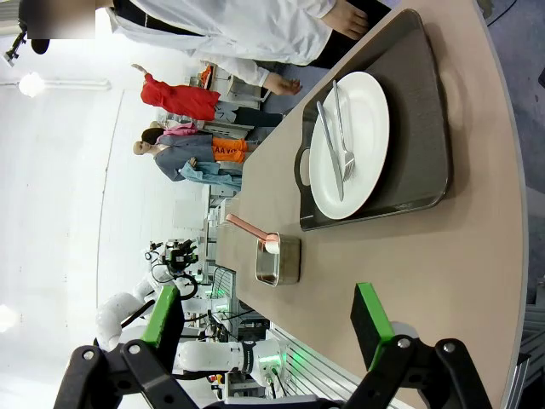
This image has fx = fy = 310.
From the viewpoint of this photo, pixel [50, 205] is 3926mm away.
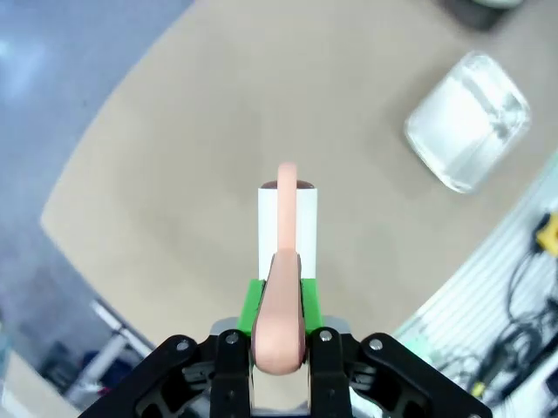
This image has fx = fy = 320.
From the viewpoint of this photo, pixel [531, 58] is 370mm away.
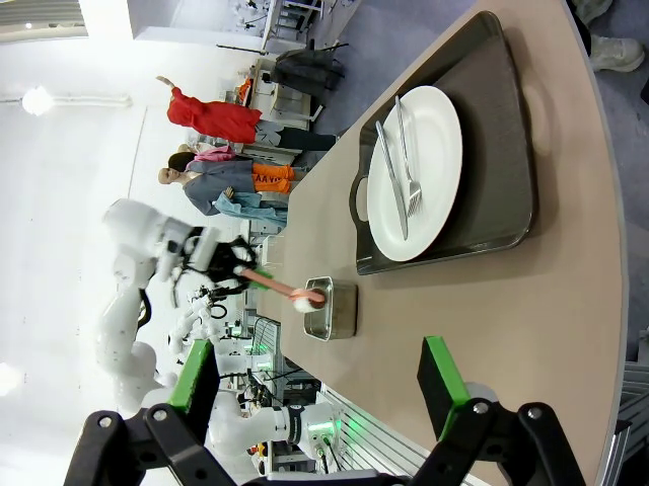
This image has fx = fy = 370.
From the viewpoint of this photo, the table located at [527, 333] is 314mm away.
